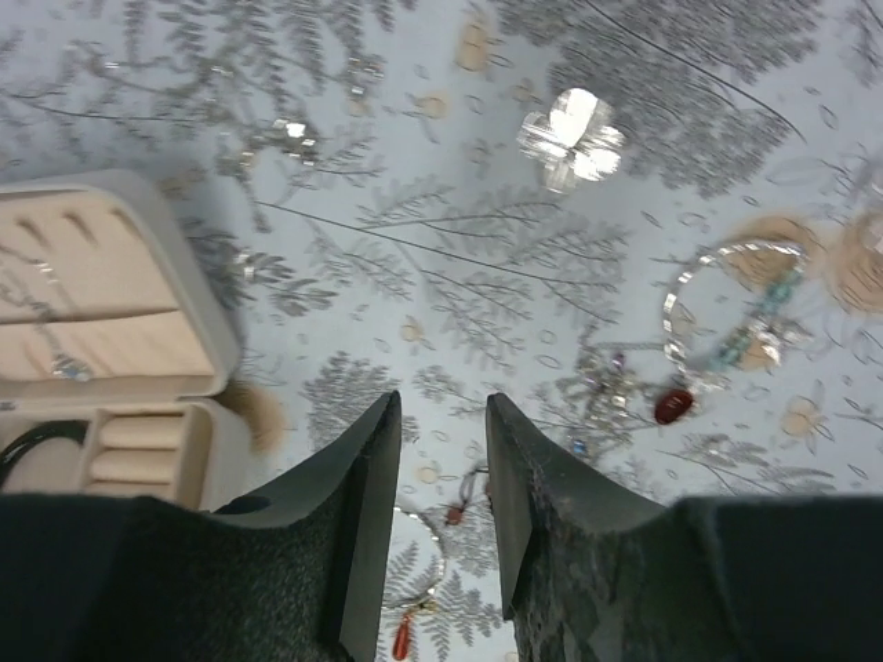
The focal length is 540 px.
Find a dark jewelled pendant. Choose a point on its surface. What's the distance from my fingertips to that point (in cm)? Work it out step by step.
Where the fingertips would meet: at (443, 404), depth ≈ 14.9 cm
Dark jewelled pendant: at (676, 403), depth ≈ 22.8 cm
Forward = object depth − fingertip depth = 22.8 − 14.9 = 7.9 cm
Right of the fingertips ≈ 9.8 cm
Down from the fingertips ≈ 0.9 cm
Distance = √(forward² + right² + down²) = √(7.9² + 9.8² + 0.9²) = 12.6 cm
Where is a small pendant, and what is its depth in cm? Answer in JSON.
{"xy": [403, 637], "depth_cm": 29.3}
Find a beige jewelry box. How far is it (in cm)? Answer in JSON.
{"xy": [93, 244], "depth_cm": 22.3}
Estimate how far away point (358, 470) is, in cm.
9.1
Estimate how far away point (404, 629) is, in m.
0.29
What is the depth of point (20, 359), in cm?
27.2
